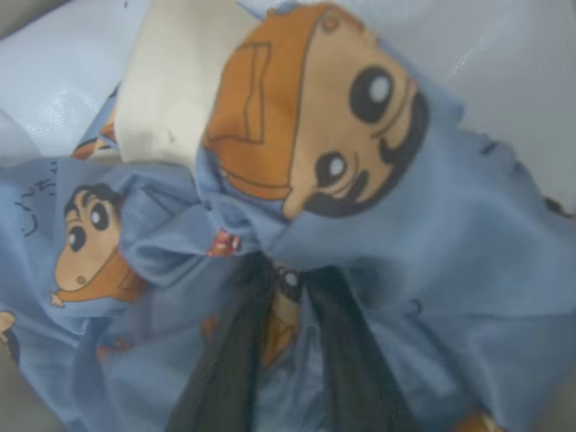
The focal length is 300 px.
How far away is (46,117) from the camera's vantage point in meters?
0.132

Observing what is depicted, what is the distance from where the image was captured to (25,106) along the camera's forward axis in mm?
127

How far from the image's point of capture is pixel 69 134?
5.30 inches

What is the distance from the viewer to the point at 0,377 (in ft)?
0.481

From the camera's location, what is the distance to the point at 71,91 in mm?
126

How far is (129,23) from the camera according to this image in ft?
0.367
